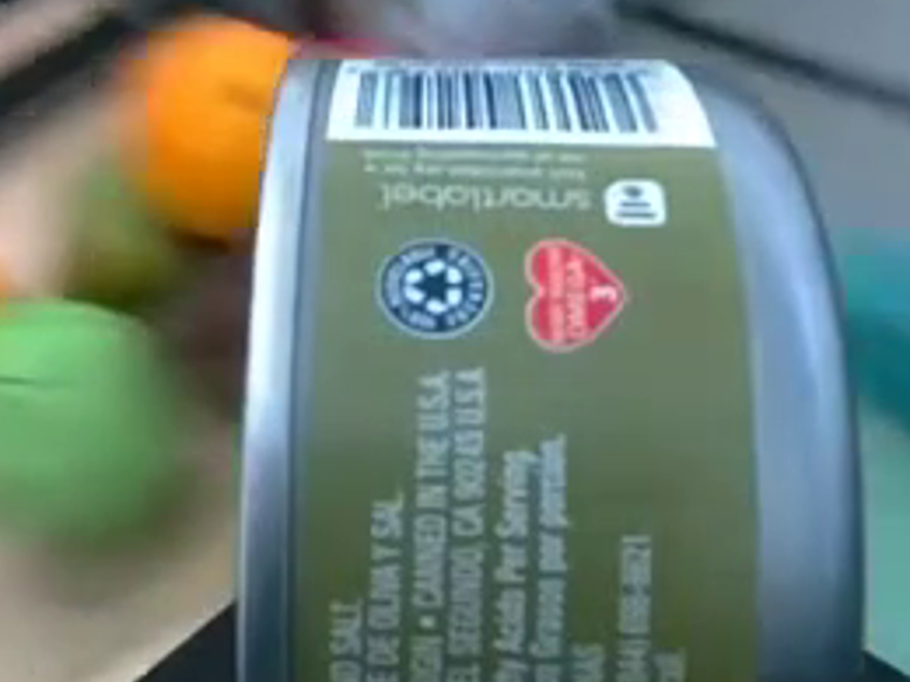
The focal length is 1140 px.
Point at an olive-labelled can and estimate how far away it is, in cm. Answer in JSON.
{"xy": [554, 529], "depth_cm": 6.8}
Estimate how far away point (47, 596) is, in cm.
38.4
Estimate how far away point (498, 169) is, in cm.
7.9
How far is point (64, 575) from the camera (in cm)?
38.7
